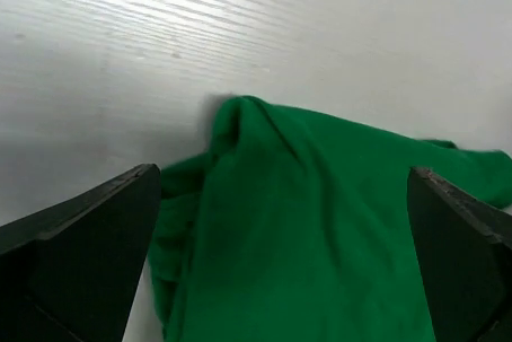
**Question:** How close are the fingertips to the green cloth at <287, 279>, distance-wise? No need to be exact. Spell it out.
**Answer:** Thirteen centimetres.

